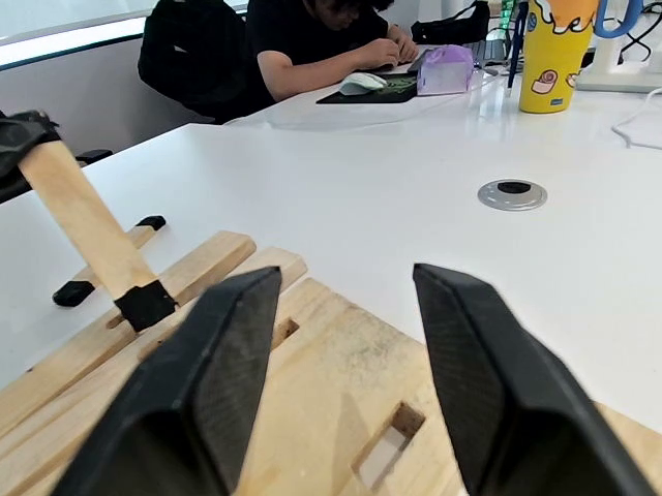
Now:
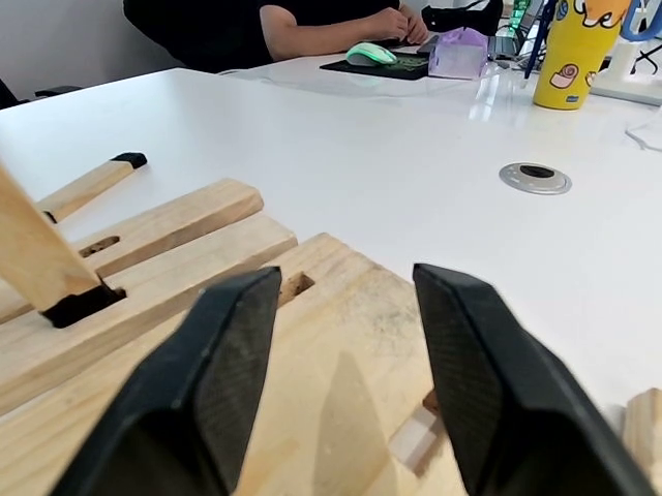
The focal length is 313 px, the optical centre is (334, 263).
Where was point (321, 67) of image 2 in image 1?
[317, 102]
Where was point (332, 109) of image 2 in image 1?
[326, 145]
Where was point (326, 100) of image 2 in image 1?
[321, 137]
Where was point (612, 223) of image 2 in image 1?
[586, 233]
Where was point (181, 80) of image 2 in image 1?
[195, 134]
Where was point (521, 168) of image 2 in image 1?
[499, 186]
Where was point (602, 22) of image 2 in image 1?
[572, 27]
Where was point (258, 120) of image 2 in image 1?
[259, 167]
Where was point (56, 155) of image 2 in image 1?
hidden
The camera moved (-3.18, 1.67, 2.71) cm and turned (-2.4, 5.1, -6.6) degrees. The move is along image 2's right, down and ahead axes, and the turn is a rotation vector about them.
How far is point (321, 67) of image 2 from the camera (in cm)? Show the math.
In image 1: (317, 102)
Lens distortion: small
Corrected for the turn = (317, 102) rotated by (2.4, -5.1, 6.6) degrees = (308, 81)
Shift in y = 81 - 67 = 14 px
Pixels from centre = 81 - 263 = -182 px
Depth = (focal length * move down - pixels from centre * move ahead) / shift = (313 * 1.67 - (-182) * 2.71) / 14 = (522.71 - (-493.22)) / 14 = 1015.93 / 14 = 72.6 cm
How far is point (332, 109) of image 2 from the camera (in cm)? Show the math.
In image 1: (326, 145)
Lens distortion: small
Corrected for the turn = (326, 145) rotated by (2.4, -5.1, 6.6) degrees = (312, 127)
Shift in x = 312 - 332 = -20 px
Pixels from centre = 312 - 334 = -22 px
Depth = (focal length * move right - pixels from centre * move ahead) / shift = (313 * (-3.18) - (-22) * 2.71) / (-20) = (-995.34 - (-59.62)) / (-20) = -935.72 / (-20) = 46.8 cm
